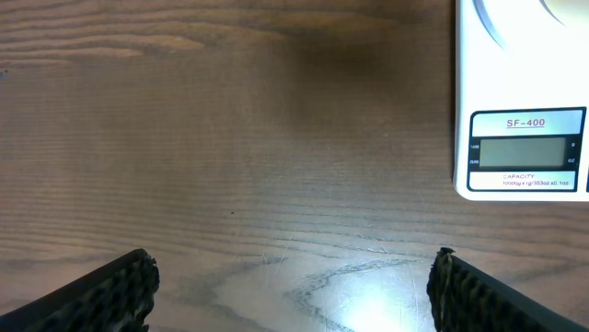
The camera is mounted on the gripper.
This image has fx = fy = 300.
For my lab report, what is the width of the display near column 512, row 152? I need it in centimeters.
1.9 cm.
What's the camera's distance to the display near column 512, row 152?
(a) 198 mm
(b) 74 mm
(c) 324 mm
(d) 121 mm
(a)
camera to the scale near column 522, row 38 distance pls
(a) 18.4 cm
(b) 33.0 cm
(a)
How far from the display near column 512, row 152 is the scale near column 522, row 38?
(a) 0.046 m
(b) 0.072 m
(b)
